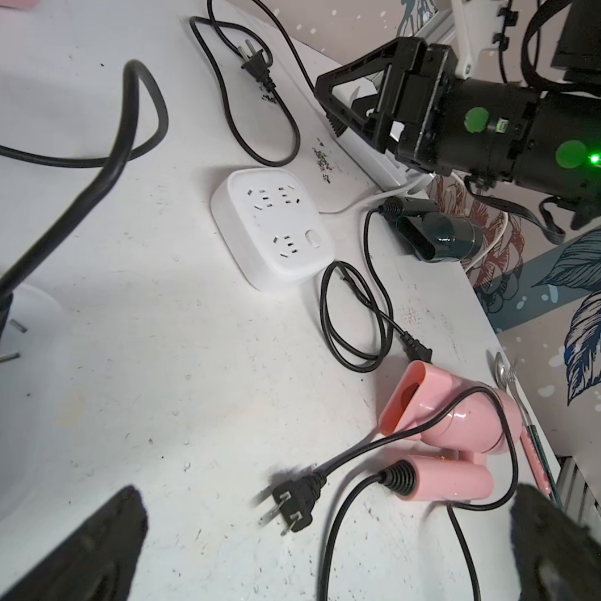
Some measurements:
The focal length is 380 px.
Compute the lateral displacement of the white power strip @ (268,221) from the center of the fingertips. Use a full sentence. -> Seen from the wrist camera, the white power strip @ (268,221) is offset from the fingertips by 4.6 centimeters left.
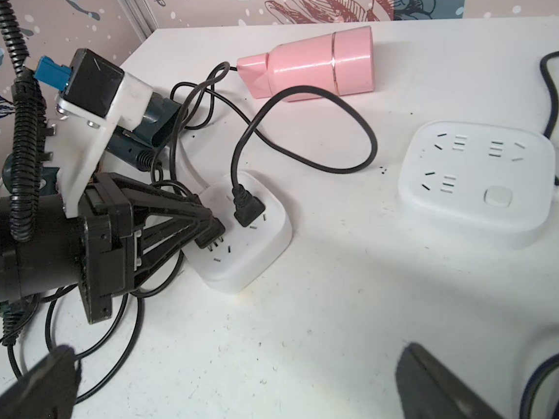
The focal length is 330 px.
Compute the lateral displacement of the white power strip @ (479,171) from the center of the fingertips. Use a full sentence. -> Seen from the wrist camera, the white power strip @ (479,171) is offset from the fingertips by 18.7 centimeters right.
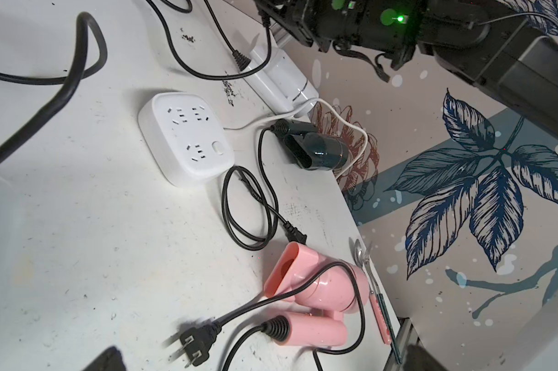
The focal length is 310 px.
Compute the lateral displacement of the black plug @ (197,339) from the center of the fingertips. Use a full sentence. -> Seen from the wrist camera, the black plug @ (197,339) is offset from the fingertips by 5.3 centimeters left.
